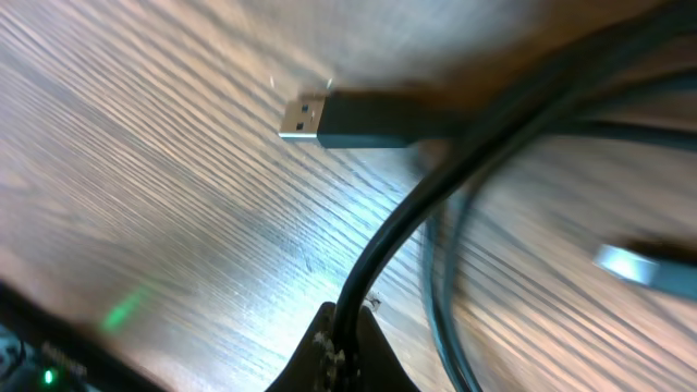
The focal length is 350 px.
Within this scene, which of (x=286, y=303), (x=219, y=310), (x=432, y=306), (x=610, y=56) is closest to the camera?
(x=610, y=56)

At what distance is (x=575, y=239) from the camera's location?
0.099 m

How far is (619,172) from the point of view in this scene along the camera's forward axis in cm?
8.6

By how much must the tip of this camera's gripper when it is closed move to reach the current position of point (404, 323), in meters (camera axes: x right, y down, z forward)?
(0.024, 0.019, 0.052)

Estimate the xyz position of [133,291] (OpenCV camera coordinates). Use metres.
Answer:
(-0.147, 0.064, 0.238)

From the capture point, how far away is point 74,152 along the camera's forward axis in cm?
17.4

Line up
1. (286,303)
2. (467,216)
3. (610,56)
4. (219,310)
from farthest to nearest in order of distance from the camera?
(219,310)
(286,303)
(467,216)
(610,56)

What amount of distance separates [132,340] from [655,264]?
1.140 feet

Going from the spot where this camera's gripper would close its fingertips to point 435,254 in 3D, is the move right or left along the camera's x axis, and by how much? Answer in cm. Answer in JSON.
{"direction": "right", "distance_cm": 3.0}

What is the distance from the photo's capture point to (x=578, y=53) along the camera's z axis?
76mm

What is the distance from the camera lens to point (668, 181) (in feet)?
0.271

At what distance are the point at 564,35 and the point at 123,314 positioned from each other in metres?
0.317

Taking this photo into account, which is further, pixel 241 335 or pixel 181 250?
pixel 241 335

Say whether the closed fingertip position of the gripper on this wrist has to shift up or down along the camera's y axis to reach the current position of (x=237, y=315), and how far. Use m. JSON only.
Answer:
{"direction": "down", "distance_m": 0.033}

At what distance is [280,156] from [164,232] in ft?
0.319

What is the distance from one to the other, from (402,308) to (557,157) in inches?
3.28

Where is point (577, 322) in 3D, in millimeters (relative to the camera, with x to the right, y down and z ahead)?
(74, 41, 114)

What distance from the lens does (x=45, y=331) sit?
313 mm

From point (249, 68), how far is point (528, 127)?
0.082 meters

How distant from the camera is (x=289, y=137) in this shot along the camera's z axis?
0.107 meters

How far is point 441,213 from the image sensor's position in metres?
0.112

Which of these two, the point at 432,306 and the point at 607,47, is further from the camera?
the point at 432,306

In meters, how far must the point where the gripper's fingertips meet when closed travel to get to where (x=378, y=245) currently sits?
0.024

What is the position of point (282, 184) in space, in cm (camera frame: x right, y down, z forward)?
(-2.5, -0.5, 13.2)

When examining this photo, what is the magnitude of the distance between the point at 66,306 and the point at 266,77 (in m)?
0.332

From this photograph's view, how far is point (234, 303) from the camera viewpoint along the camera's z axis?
194 mm

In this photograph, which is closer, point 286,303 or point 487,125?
point 487,125
